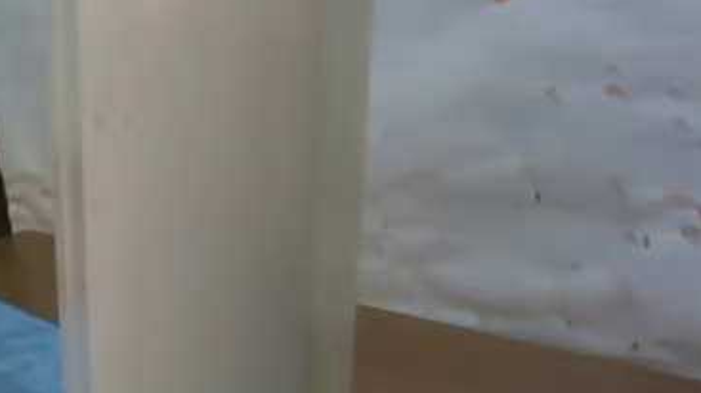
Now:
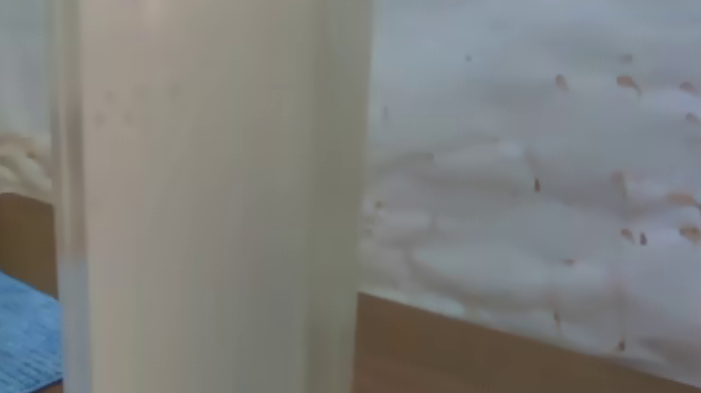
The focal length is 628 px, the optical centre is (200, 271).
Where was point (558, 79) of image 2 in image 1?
[549, 92]
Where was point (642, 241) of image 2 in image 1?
[645, 243]
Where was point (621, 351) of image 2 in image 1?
[634, 352]
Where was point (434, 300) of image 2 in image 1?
[448, 312]
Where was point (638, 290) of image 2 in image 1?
[646, 291]
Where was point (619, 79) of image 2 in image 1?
[607, 89]
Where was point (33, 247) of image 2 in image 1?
[55, 284]
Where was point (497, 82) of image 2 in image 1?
[490, 99]
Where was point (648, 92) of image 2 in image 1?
[637, 100]
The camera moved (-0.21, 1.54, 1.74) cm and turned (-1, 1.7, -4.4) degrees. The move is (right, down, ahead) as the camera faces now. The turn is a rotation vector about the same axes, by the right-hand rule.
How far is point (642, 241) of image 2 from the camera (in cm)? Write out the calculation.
Same point in image 1: (645, 243)
Lens distortion: small
With the camera's turn undone = (645, 243) rotated by (1, -1.7, 4.4) degrees = (619, 266)
Parallax in y = 266 - 241 = 25 px
Pixels from centre = 266 - 271 = -5 px
Depth = (focal length * move down - pixels from centre * move ahead) / parallax = (628 * 1.54 - (-5) * 1.74) / 25 = (967.12 - (-8.7)) / 25 = 975.82 / 25 = 39.0 cm
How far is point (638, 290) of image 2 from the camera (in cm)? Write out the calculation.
Same point in image 1: (646, 291)
Lens distortion: small
With the camera's turn undone = (646, 291) rotated by (1, -1.7, 4.4) degrees = (616, 312)
Parallax in x = 616 - 638 = -22 px
Pixels from centre = 616 - 200 = 416 px
Depth = (focal length * move right - pixels from centre * move ahead) / parallax = (628 * (-0.21) - 416 * 1.74) / (-22) = (-131.88 - 723.84) / (-22) = -855.72 / (-22) = 38.9 cm
